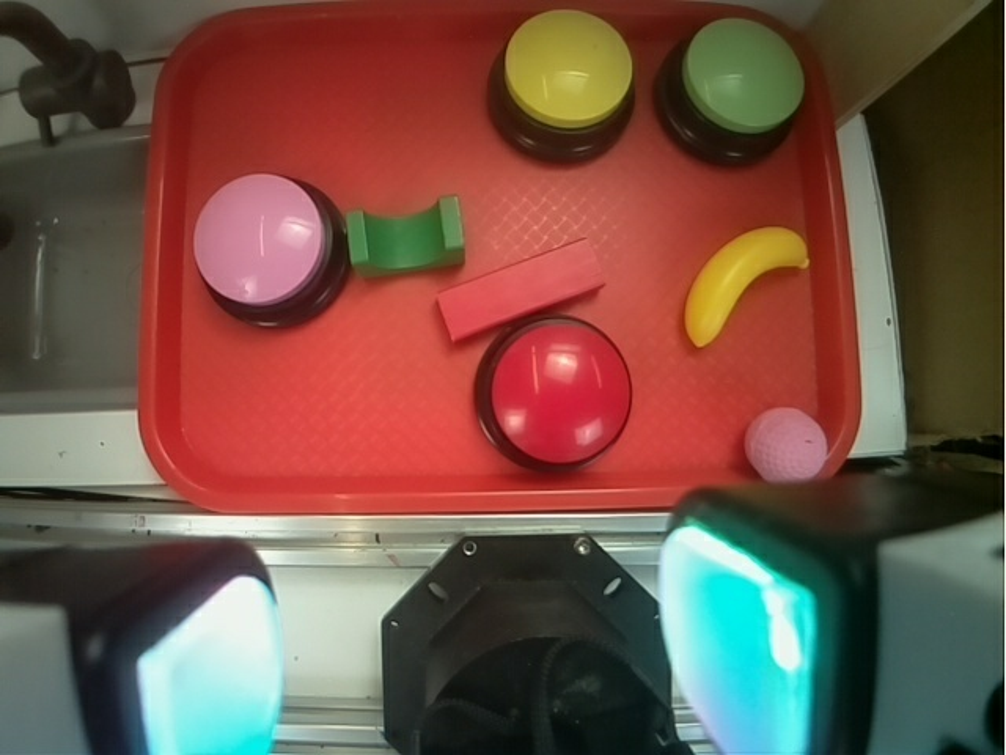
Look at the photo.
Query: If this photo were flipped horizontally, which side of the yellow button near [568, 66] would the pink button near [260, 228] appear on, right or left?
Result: Right.
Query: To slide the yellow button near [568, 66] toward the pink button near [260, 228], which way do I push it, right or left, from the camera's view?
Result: Left.
